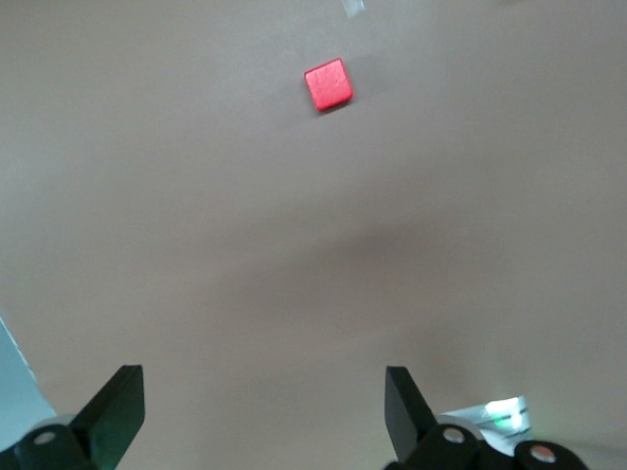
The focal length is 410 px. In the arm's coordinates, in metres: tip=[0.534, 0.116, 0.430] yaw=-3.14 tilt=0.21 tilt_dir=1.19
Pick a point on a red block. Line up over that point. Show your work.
Red block: at (328, 84)
Where the gripper would land: (308, 178)
Gap right in the picture ≈ 0.028 m
Gap up in the picture ≈ 0.124 m
Picture right, in the arm's axes = (cos(yaw), sin(yaw)) = (cos(-3.14), sin(-3.14)) = (-1.000, -0.002)
Picture up, in the arm's axes = (-sin(yaw), cos(yaw)) = (0.002, -1.000)
Move = gap right × picture right + gap up × picture up = 0.028 × (-1.000, -0.002) + 0.124 × (0.002, -1.000) = (-0.028, -0.124) m
New position = tip + move = (0.534, 0.116) + (-0.028, -0.124) = (0.506, -0.008) m
Distance to move = √((-0.028)² + (-0.124)²) = 0.127 m
Lined up already (within 0.02 m)? 0.127 ≥ 0.02, so no
